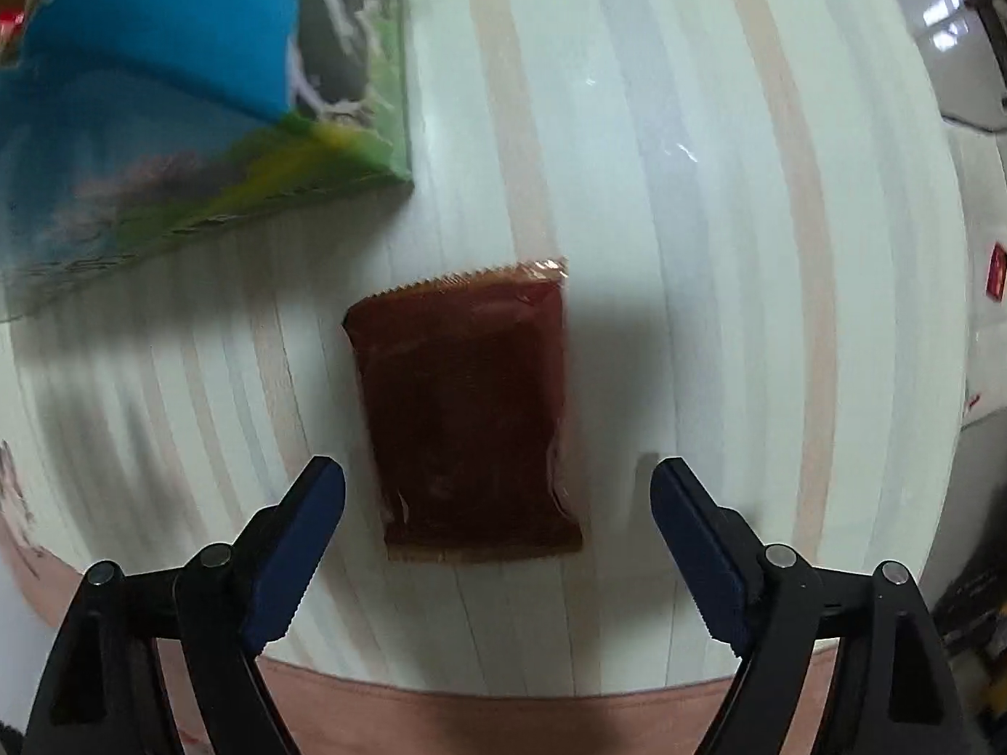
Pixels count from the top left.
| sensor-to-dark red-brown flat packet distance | 12 centimeters |
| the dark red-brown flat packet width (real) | 6 centimeters |
